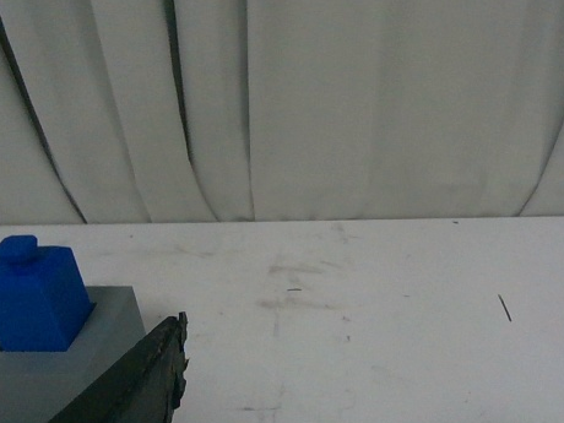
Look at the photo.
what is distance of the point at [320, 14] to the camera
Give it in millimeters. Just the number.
462
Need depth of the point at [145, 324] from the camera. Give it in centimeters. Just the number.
48.4
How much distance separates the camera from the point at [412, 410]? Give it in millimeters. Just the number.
375
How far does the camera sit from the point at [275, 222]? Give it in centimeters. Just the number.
62.9
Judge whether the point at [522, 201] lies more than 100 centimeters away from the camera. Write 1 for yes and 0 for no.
0
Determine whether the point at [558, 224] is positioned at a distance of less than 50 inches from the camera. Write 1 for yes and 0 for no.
1
